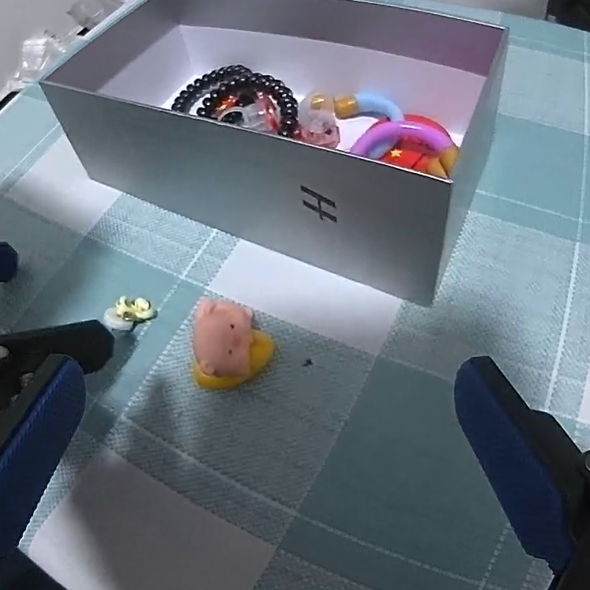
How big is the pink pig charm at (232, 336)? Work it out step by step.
Physical span ~ 2.7 cm
Edge pixels: (232, 302), (232, 386)
Apparent span = 386 - 302 = 84 px
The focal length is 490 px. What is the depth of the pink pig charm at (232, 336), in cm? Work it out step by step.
Distance = focal length * physical span / apparent span = 490 * 2.7 / 84 = 15.8 cm
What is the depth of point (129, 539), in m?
0.13
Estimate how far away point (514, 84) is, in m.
0.24
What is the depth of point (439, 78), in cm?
20.0
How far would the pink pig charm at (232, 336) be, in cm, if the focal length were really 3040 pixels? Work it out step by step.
Distance = focal length * physical span / apparent span = 3040 * 2.7 / 84 = 97.7 cm
